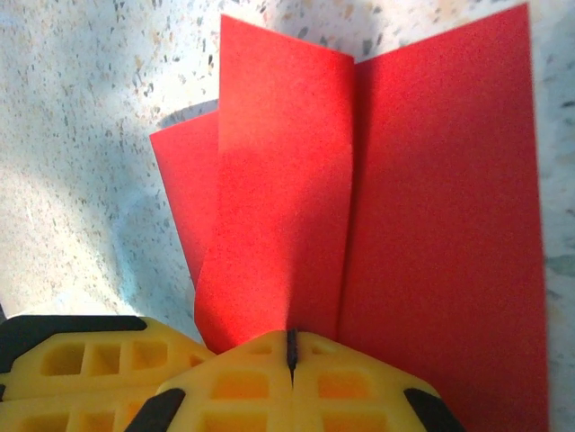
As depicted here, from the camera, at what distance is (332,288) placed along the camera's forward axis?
3.09 inches

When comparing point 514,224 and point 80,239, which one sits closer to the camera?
point 514,224

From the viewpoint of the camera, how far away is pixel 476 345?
61 millimetres

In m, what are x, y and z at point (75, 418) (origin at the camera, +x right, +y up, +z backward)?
(-0.054, -0.050, -0.088)

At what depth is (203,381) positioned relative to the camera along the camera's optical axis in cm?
6.5

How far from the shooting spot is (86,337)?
0.106 metres

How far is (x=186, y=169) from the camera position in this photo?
0.106 m

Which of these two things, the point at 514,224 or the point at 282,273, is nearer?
the point at 514,224

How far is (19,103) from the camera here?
20.3 cm

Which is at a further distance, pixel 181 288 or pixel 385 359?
pixel 181 288

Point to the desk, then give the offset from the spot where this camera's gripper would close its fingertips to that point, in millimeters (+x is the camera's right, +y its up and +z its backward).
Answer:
(91, 135), offset (-85, 70, -55)

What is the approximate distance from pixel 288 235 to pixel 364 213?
0.067 ft

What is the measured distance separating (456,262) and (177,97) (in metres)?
0.085

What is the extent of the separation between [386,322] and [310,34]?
0.060 meters

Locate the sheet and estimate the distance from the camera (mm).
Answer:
(440, 234), 61 mm

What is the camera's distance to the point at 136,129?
0.122 meters

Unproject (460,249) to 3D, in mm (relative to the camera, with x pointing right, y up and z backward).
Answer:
(29, -5, -59)

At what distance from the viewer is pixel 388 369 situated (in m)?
0.069

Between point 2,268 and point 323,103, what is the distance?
511 millimetres
